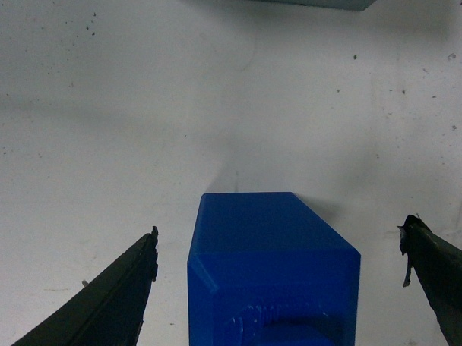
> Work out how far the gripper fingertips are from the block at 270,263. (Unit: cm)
The fingertips are 2.4 cm from the block at 270,263.
